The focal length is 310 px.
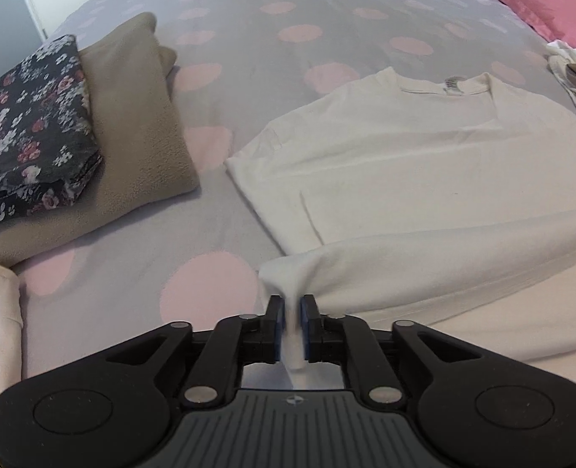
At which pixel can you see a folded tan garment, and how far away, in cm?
(135, 115), 23.3 cm

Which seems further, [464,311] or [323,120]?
[323,120]

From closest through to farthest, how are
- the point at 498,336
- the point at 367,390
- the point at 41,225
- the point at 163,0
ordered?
1. the point at 367,390
2. the point at 498,336
3. the point at 41,225
4. the point at 163,0

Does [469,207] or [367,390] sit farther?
[469,207]

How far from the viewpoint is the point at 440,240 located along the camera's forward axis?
17.6cm

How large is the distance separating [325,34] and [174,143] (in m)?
0.334

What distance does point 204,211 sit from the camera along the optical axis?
246 millimetres

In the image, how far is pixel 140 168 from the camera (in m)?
0.221

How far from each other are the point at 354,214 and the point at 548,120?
37.5 cm

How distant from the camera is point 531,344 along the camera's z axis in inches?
6.23

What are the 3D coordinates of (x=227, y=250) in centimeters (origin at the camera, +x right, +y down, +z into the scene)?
(-4.4, 1.2, 22.7)

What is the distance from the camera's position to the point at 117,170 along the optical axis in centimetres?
21.9

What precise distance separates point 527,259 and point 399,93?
0.229 metres

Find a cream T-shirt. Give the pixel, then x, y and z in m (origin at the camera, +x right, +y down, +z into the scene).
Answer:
(439, 157), at (0.137, -0.068, 0.256)

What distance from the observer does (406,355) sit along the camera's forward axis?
0.080m

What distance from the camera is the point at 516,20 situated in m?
0.543

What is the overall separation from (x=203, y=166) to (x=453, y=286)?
22.3 centimetres

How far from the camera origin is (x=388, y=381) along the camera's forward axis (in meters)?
0.064

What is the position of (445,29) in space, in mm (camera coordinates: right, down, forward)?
(297, -387, 448)
